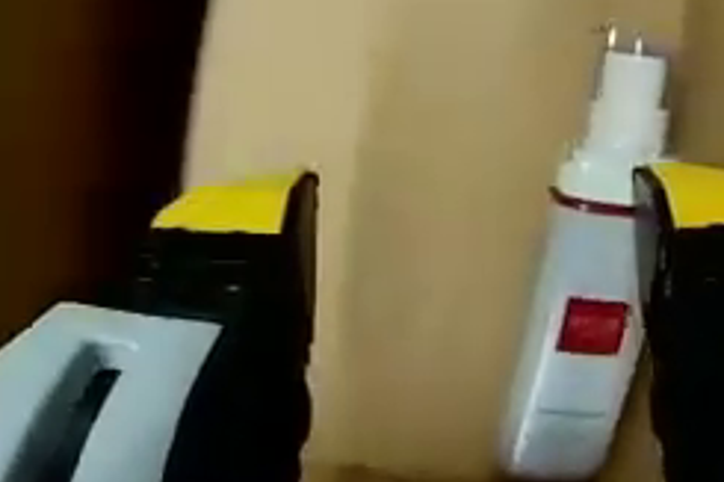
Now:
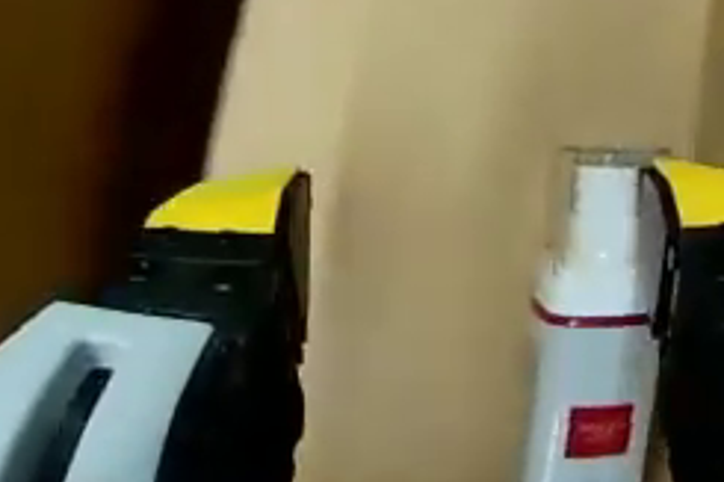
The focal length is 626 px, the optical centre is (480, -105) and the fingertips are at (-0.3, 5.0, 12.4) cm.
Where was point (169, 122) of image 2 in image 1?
[162, 35]
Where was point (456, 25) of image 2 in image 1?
out of view
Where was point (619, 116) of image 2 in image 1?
[616, 6]
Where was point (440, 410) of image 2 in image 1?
[437, 314]
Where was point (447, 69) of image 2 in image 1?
out of view
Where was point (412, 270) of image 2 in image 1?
[412, 174]
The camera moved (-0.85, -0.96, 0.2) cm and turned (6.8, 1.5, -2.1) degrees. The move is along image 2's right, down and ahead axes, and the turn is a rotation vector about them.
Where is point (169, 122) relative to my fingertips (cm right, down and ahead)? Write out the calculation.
In image 1: (162, 35)
Lens distortion: too large to triangulate
Depth ≈ 13.6 cm
Right of the camera ≈ -7.8 cm
Down from the camera ≈ 5.7 cm
Offset = (right, down, depth) - fingertips = (-7.8, 5.7, 13.6) - (-0.3, 5.0, 12.4) = (-7.5, 0.7, 1.2) cm
Is that point where the fingertips would close? no
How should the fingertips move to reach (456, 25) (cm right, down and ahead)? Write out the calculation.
In image 1: out of view, so can't triangulate
Depth ≈ 15.7 cm
Right of the camera = (x - centre x) * depth / focal length = (456 - 480) * 15.7 / 626 = -0.6 cm
Down from the camera = (y - centre y) * depth / focal length = (25 - (-105)) * 15.7 / 626 = 3.3 cm
Offset = (right, down, depth) - fingertips = (-0.6, 3.3, 15.7) - (-0.3, 5.0, 12.4) = (-0.3, -1.7, 3.3) cm
Is that point where the fingertips would close? no
